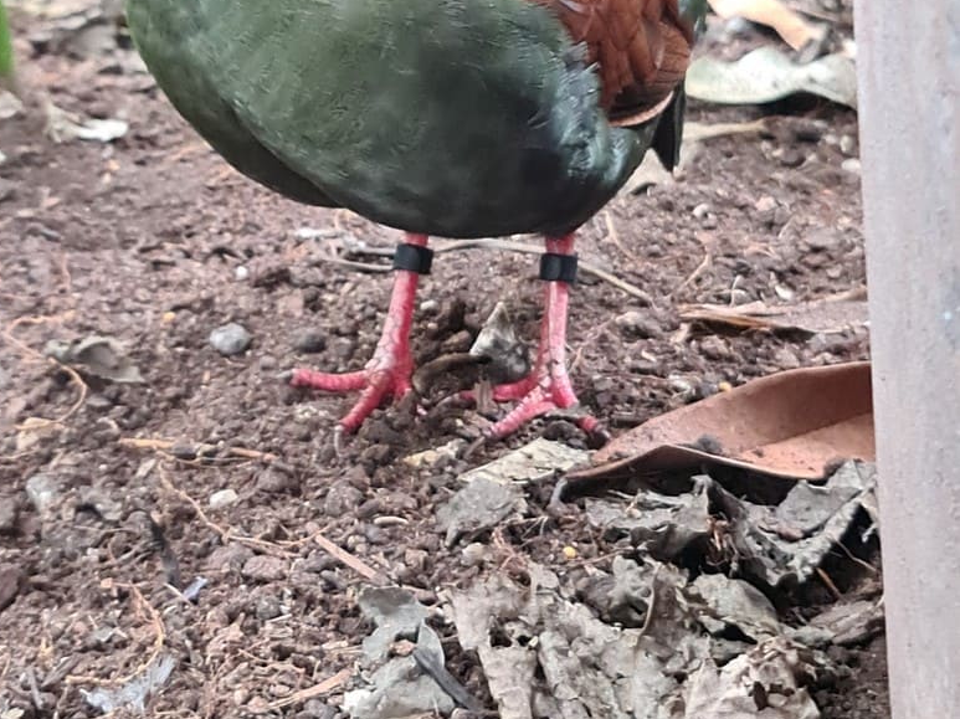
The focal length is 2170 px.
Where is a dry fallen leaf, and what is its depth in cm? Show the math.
Location: (753, 429)
Edges: (568, 473), (869, 407)
Span in the image = sqrt((869 - 568)^2 + (473 - 407)^2) = 308 px
Real span ≈ 7.8 cm
Distance from the camera = focal length * real span / span in the image = 2170 * 7.8 / 308 = 55.0 cm
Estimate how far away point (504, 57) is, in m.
0.51
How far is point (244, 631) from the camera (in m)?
0.50
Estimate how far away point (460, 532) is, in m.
0.52
